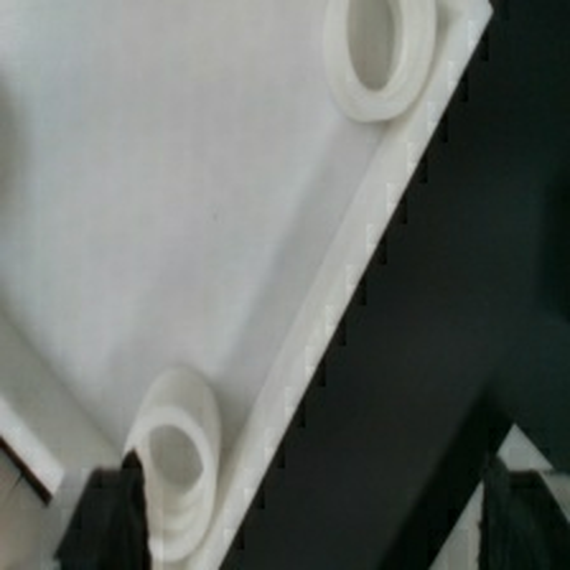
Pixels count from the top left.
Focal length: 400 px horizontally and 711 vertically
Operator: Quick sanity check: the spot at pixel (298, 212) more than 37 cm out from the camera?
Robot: no
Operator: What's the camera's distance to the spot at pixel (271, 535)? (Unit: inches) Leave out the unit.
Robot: 7.0
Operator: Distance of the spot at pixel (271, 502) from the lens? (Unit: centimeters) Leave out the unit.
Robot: 17.6
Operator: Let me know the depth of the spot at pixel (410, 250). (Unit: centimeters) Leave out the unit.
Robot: 16.9
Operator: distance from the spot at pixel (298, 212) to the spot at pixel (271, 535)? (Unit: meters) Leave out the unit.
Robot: 0.082
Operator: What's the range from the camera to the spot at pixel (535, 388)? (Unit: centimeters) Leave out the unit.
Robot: 18.3
